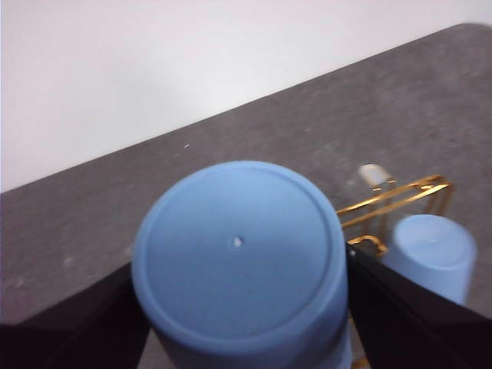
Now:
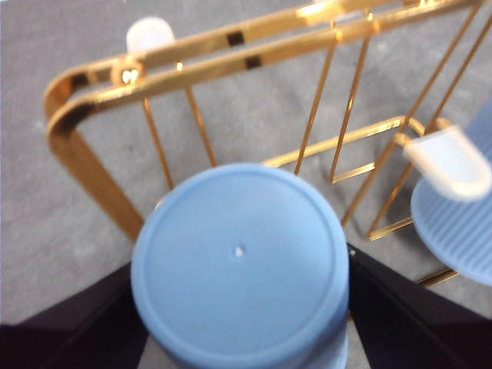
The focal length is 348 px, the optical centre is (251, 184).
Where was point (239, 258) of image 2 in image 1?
moved
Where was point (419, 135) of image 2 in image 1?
[376, 246]
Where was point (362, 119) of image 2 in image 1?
hidden
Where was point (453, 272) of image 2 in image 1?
hidden
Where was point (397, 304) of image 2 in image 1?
on the gripper
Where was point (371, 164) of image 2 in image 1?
hidden
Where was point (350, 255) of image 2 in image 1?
on the gripper
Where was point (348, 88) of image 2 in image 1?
hidden
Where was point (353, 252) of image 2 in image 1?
on the gripper
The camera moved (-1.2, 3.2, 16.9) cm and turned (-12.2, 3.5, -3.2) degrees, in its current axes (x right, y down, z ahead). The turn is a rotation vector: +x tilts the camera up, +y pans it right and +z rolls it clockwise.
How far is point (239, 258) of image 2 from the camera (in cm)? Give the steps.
In image 1: it moved, so can't triangulate
Depth ≈ 9.1 cm
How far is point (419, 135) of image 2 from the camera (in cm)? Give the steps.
In image 1: (376, 246)
Lens distortion: small
With the camera's turn undone = (376, 246) rotated by (12.2, -3.5, 3.2) degrees = (349, 177)
Disparity in x = 349 - 419 = -70 px
Pixels from centre = 349 - 251 = 98 px
Depth = (focal length · move right - pixels from centre · move ahead) / disparity = (348 · (-1.2) - 98 · 16.9) / (-70) = (-417.6 - 1656.2) / (-70) = -2073.8 / (-70) = 29.6 cm
